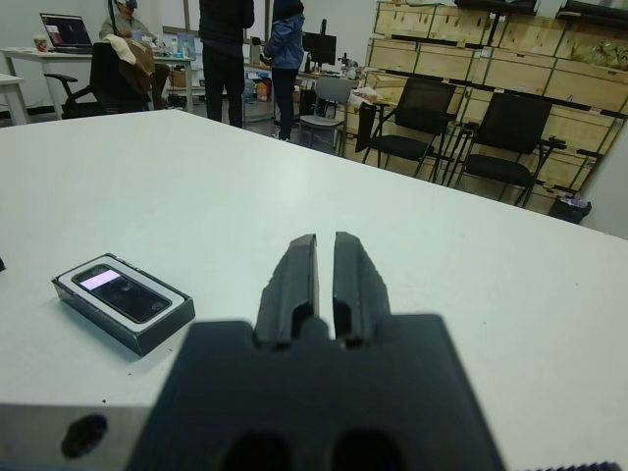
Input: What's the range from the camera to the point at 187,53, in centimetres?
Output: roughly 293.2 centimetres
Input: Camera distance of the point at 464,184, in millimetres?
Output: roughly 2405 millimetres
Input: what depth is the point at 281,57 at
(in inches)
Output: roughly 97.4 inches
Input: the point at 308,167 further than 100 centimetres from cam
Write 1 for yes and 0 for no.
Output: 0
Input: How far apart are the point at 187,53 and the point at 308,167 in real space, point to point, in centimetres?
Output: roughly 325.1 centimetres
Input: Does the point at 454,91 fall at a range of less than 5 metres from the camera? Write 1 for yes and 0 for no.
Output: 1
